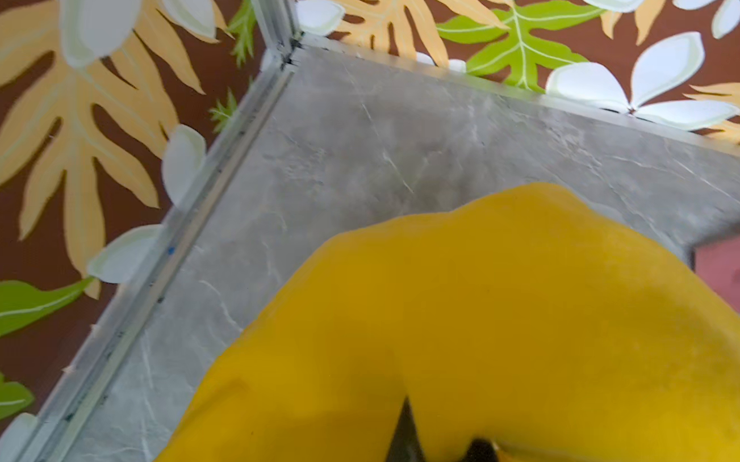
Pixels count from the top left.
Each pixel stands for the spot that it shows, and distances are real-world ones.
Distance (the spot at pixel x=153, y=247, the spot at pixel x=408, y=440):
437mm
deeper object, the spot at pixel x=153, y=247 vs the spot at pixel x=408, y=440:
the spot at pixel x=153, y=247
distance camera to the spot at pixel x=216, y=340:
358mm
